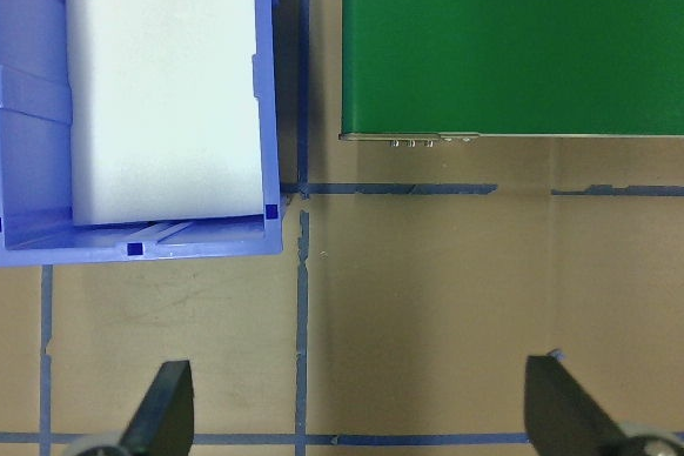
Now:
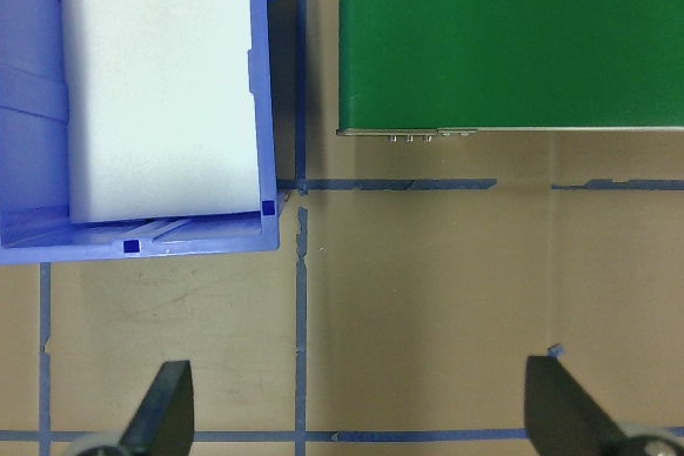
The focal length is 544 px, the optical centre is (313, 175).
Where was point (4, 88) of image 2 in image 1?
[9, 91]
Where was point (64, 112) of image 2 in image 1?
[67, 114]
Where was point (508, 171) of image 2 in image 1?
[509, 176]
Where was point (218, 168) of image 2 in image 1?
[220, 171]
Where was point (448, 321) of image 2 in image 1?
[448, 325]
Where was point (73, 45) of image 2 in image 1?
[77, 48]
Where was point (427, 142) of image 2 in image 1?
[428, 147]
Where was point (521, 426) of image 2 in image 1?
[522, 429]
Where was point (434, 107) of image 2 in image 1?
[436, 112]
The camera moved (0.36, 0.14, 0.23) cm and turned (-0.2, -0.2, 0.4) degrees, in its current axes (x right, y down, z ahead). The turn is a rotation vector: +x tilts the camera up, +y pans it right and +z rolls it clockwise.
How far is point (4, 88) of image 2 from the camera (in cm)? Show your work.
In image 1: (9, 91)
Lens distortion: small
With the camera's turn undone = (9, 91) rotated by (0.2, 0.2, -0.4) degrees = (11, 91)
Parallax in x = 11 - 4 = 7 px, too small to triangulate
Depth: about 37.8 cm
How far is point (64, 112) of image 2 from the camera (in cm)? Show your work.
In image 1: (67, 114)
Lens distortion: small
With the camera's turn undone = (67, 114) rotated by (0.2, 0.2, -0.4) degrees = (69, 114)
Parallax in x = 69 - 64 = 5 px, too small to triangulate
Depth: about 45.8 cm
